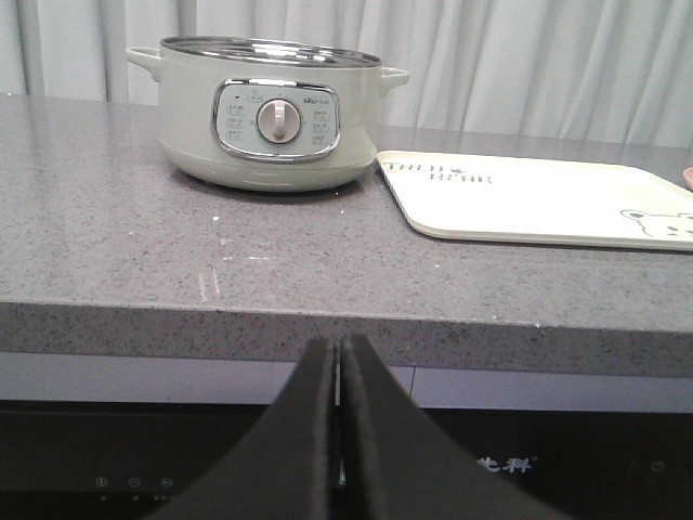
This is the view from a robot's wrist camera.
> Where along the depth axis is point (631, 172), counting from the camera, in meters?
The camera sees point (631, 172) at a depth of 0.738 m.
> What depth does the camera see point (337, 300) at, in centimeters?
The camera is separated from point (337, 300) by 37.6 cm.
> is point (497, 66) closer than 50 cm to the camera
no
